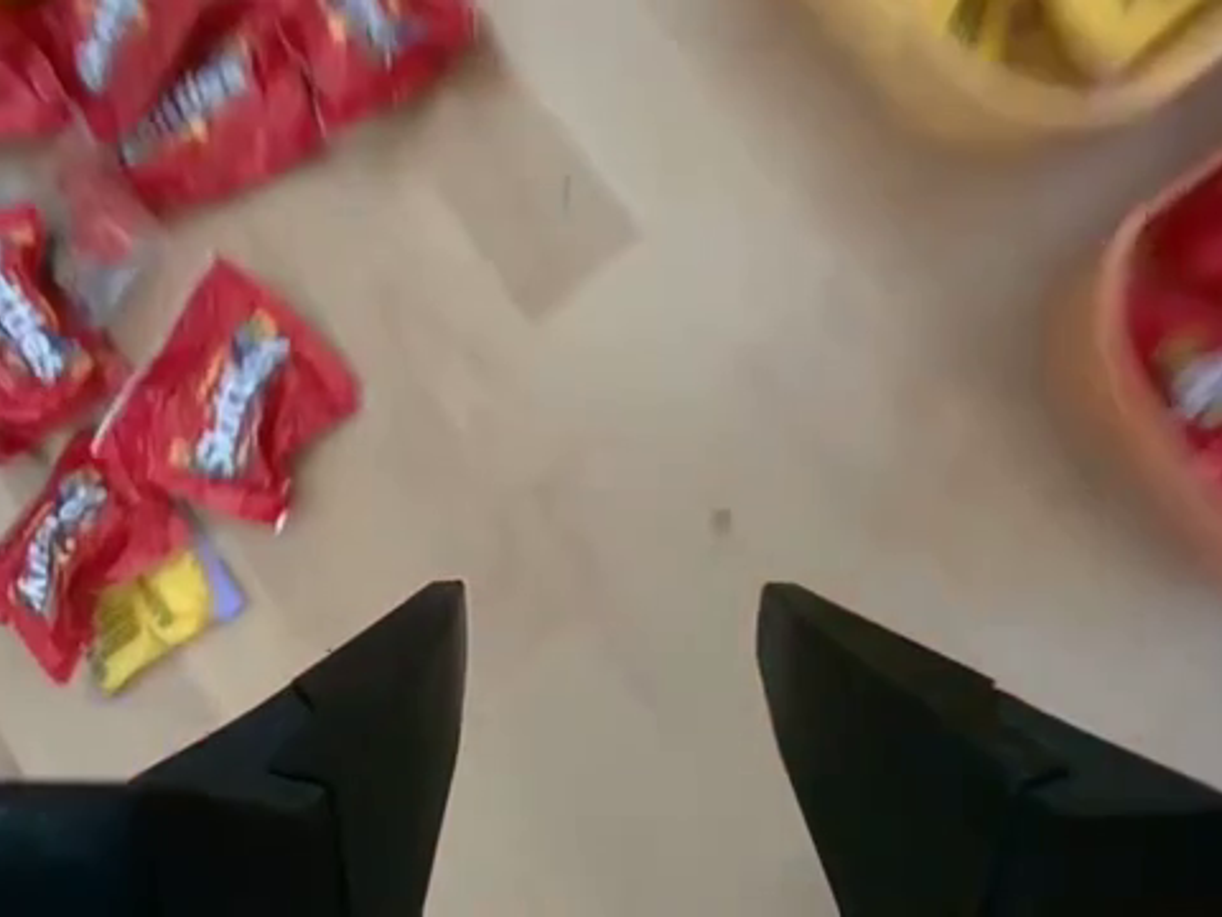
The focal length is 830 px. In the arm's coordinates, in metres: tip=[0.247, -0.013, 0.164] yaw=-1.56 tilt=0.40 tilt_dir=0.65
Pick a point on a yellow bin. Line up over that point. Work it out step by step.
Yellow bin: pixel (955, 92)
Spot straight below the gripper: (697, 493)
Error right in the picture: about 0.065 m
Error up in the picture: about 0.104 m
Picture right, in the arm's axes = (cos(yaw), sin(yaw)) = (cos(-1.56), sin(-1.56)) = (0.011, -1.000)
Picture up, in the arm's axes = (-sin(yaw), cos(yaw)) = (1.000, 0.011)
Move = error right * picture right + error up * picture up = 0.065 * (0.011, -1.000) + 0.104 * (1.000, 0.011) = (0.105, -0.064) m
New position = tip + move = (0.247, -0.013) + (0.105, -0.064) = (0.352, -0.077) m
Length of the move = sqrt(0.105^2 + (-0.064)^2) = 0.123 m
Lined up before moving (within 0.02 m)? 0.123 >= 0.02, so no
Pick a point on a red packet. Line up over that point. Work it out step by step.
Red packet: pixel (243, 390)
Spot straight below the gripper: (697, 493)
Error right in the picture: about -0.153 m
Error up in the picture: about 0.035 m
Picture right, in the arm's axes = (cos(yaw), sin(yaw)) = (cos(-1.56), sin(-1.56)) = (0.011, -1.000)
Picture up, in the arm's axes = (-sin(yaw), cos(yaw)) = (1.000, 0.011)
Move = error right * picture right + error up * picture up = -0.153 * (0.011, -1.000) + 0.035 * (1.000, 0.011) = (0.033, 0.153) m
New position = tip + move = (0.247, -0.013) + (0.033, 0.153) = (0.280, 0.140) m
Length of the move = sqrt(0.033^2 + 0.153^2) = 0.157 m
Lined up before moving (within 0.02 m)? 0.157 >= 0.02, so no
